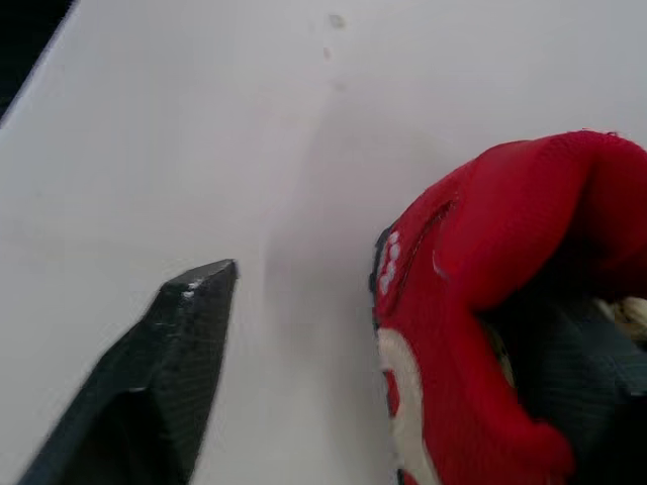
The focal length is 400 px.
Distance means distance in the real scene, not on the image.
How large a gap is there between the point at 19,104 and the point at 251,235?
81mm

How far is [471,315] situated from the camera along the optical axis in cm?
6.7

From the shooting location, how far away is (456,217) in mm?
71

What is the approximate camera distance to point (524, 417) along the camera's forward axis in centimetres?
6.0

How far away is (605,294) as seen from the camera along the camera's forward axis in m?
0.071

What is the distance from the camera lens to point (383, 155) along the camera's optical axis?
0.125 meters

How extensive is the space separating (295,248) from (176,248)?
3.4 centimetres

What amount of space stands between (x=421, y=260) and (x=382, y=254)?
2.9 cm

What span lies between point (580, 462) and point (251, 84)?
123mm

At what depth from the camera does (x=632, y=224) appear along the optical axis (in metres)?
0.064

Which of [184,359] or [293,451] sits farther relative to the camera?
[293,451]

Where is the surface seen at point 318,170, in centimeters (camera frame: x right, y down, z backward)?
(-0.2, -2.2, -12.2)

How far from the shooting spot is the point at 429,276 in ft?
0.255

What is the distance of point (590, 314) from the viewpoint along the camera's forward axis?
6.6 centimetres

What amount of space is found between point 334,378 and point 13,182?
107 mm

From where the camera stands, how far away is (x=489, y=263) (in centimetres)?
6.3

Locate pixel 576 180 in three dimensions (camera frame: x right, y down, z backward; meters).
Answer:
(0.040, -0.010, -0.062)

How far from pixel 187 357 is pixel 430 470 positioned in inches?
1.91

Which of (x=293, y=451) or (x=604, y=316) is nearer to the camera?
(x=604, y=316)

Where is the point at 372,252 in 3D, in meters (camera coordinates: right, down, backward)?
(0.014, 0.003, -0.119)

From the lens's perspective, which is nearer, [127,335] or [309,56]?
[127,335]
